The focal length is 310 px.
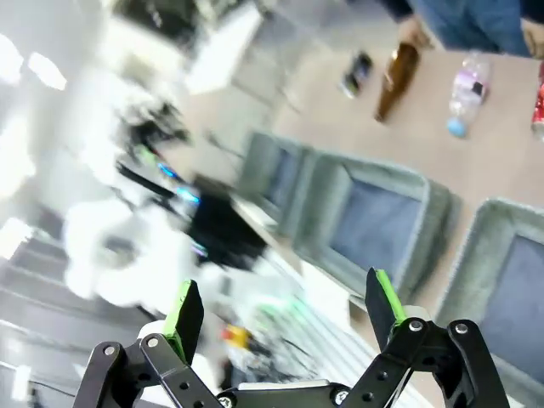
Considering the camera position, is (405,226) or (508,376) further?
(405,226)

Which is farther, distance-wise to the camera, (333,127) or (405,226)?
(333,127)

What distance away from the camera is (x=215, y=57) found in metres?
2.157

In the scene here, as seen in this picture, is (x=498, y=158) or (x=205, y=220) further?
(x=205, y=220)

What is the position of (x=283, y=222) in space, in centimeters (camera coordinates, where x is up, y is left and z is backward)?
(-2.9, -2.5, -72.0)

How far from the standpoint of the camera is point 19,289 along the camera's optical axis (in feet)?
8.326

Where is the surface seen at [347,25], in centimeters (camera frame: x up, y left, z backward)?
(152.3, -61.4, -218.8)

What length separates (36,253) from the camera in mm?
3230

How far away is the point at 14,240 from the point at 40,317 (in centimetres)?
116.2

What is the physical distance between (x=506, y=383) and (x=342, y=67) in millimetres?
840

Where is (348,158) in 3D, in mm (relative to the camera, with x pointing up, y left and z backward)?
(93, -139, -546)

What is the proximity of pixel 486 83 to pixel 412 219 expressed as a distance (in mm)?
294

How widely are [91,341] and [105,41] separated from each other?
14.203 ft

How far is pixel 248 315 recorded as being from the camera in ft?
3.149

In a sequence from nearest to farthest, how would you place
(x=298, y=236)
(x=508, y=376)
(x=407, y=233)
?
(x=508, y=376), (x=407, y=233), (x=298, y=236)

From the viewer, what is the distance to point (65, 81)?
3.225 metres

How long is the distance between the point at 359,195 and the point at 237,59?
151.0 centimetres

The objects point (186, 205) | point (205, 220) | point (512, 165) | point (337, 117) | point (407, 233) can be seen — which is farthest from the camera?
point (205, 220)

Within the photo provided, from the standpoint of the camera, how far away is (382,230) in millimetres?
569

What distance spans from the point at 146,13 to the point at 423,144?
16.852 feet

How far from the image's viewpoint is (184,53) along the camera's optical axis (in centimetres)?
458.5

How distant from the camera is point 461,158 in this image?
0.461m

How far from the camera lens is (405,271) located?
0.406 metres
